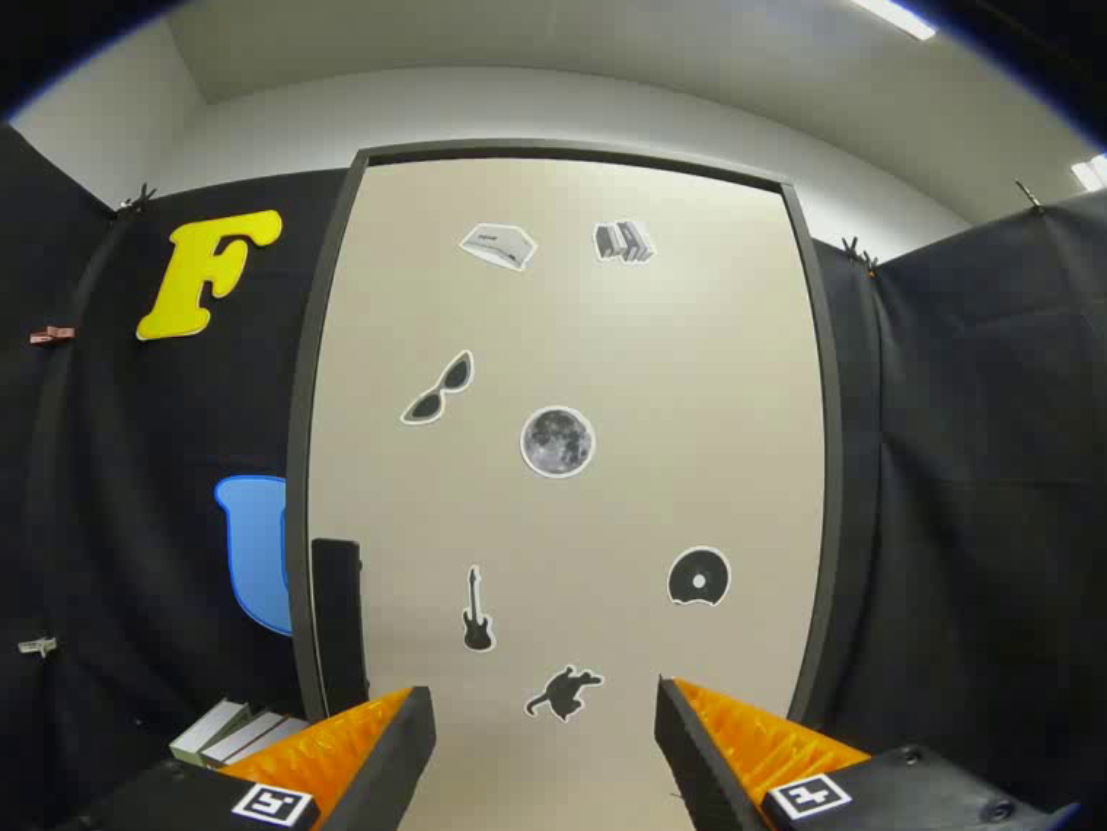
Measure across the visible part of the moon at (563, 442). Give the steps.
Actual size ≈ 4.6 cm
Opposite edges: (520, 442), (595, 442)
Size in pixels = 595 - 520 = 75 px
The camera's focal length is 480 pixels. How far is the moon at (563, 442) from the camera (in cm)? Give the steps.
Depth = focal length × actual size / size in pixels = 480 × 4.6 / 75 = 29.4 cm
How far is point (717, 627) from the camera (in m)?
0.301
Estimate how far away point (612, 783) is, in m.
0.297
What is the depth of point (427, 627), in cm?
28.9
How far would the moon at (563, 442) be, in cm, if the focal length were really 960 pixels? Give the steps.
Depth = focal length × actual size / size in pixels = 960 × 4.6 / 75 = 58.9 cm
